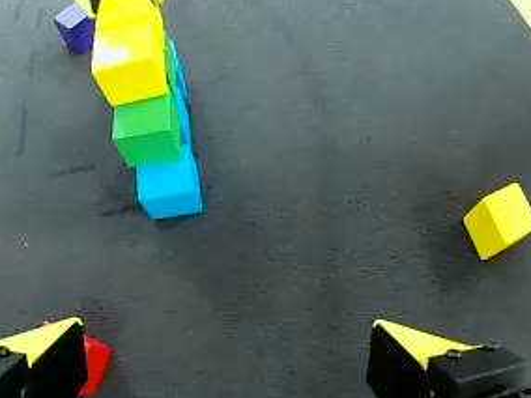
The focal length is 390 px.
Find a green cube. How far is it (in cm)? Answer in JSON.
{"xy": [146, 135], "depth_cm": 18.9}
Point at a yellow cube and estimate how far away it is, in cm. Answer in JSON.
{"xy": [500, 219], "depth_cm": 17.4}
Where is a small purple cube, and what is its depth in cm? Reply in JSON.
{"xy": [77, 25], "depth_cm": 28.2}
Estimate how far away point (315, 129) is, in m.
0.247
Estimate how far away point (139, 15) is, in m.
0.184
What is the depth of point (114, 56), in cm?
17.2
